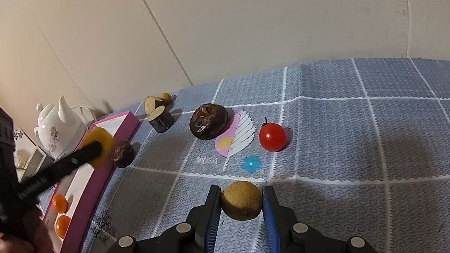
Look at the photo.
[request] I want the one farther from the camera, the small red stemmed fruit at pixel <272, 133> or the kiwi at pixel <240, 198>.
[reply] small red stemmed fruit
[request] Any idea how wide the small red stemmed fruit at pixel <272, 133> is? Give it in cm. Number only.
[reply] 2.7
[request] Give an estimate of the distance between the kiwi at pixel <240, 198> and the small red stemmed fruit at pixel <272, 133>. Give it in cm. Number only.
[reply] 8.1
